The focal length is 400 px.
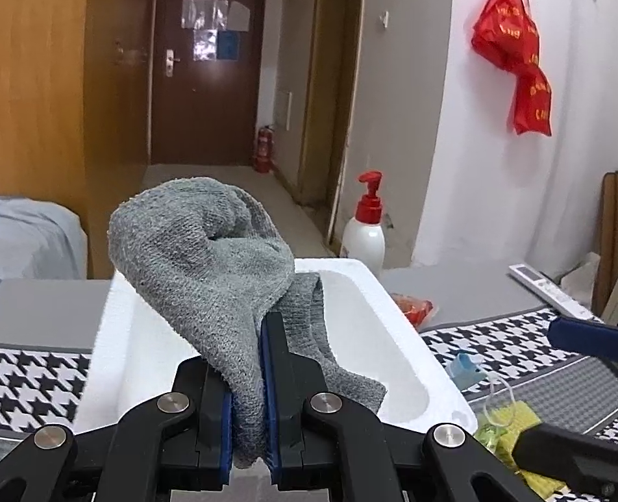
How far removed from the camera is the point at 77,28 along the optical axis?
982mm

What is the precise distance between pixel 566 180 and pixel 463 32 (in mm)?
1017

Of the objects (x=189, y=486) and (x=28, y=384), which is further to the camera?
(x=28, y=384)

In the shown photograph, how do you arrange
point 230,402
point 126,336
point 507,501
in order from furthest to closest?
point 126,336 → point 230,402 → point 507,501

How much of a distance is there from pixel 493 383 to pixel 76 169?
1.35 metres

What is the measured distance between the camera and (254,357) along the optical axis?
0.308 feet

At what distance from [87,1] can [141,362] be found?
1.30 metres

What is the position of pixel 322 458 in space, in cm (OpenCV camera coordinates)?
(0.4, 4.1, 7.2)

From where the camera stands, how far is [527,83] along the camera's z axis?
1.37m

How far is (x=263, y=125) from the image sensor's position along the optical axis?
3.83 metres

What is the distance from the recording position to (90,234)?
4.374 ft

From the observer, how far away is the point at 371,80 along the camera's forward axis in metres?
1.87

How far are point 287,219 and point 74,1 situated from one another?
2.05m

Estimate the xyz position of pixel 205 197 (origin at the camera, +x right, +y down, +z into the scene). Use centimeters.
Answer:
(-3.3, -1.7, 12.5)

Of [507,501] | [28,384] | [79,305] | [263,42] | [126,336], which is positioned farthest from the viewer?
[263,42]

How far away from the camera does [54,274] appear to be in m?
1.07

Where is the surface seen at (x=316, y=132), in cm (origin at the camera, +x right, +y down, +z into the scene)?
(6.8, -86.6, 284.9)

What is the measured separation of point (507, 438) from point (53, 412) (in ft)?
1.41

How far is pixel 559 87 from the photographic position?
150.1cm

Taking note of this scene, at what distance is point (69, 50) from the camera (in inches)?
39.64

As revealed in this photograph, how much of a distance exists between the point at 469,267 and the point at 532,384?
0.30 m

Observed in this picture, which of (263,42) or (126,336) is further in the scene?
(263,42)
